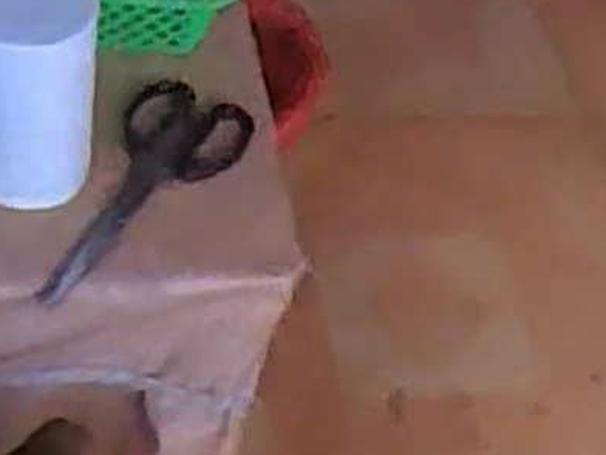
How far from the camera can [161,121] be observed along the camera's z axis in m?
0.785

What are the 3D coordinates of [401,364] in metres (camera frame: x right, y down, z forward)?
(0.104, 0.146, 1.308)

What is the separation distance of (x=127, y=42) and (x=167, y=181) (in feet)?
0.368

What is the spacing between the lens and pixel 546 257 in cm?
135.4

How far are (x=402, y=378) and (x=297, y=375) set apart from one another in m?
0.112

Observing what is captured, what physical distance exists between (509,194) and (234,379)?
28.30 inches

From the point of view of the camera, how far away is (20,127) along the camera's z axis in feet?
2.223

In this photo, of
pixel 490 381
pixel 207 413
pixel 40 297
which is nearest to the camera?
pixel 40 297

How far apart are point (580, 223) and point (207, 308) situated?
762mm

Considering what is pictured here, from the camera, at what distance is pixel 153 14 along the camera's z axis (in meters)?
0.789

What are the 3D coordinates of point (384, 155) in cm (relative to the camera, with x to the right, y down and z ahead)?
(9.2, -8.2, 140.9)

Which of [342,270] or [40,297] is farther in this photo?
[342,270]

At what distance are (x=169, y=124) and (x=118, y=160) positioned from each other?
0.042m

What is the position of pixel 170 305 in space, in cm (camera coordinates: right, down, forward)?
(-7.8, 4.6, 71.3)

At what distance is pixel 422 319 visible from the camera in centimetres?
131.6

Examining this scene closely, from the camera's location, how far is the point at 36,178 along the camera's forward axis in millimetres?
708

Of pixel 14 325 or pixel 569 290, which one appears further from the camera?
pixel 569 290

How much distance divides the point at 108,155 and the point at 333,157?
658mm

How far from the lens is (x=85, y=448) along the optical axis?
31.82 inches

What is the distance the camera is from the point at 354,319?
1.310 meters

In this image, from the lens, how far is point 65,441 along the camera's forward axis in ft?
2.633

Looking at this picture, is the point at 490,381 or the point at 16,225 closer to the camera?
the point at 16,225

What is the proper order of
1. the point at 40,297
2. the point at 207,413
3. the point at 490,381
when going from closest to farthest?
the point at 40,297
the point at 207,413
the point at 490,381
